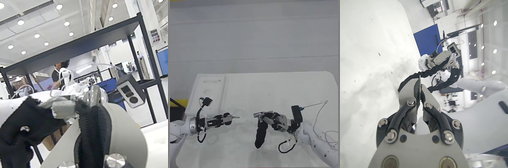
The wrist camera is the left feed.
What's the camera's distance to pixel (x=166, y=143)?
a) 26.3 cm
b) 15.8 cm
c) 43.9 cm
c
What's the camera's distance to pixel (x=68, y=47)?
a) 26.9 cm
b) 106.6 cm
c) 13.5 cm
d) 53.5 cm
b
What's the camera's distance to pixel (x=116, y=58)?
a) 251.3 cm
b) 1144.5 cm
c) 536.3 cm
c
What's the camera's distance to pixel (x=99, y=133)?
a) 4.7 cm
b) 10.2 cm
b
What's the camera's distance to pixel (x=100, y=22)?
a) 709.8 cm
b) 1148.3 cm
a
What's the camera's distance to pixel (x=21, y=23)?
a) 336.2 cm
b) 689.1 cm
c) 164.1 cm
d) 1412.2 cm
b
Distance of pixel (x=72, y=152) from the lens?
a) 4.6 cm
b) 9.1 cm
c) 17.8 cm
b
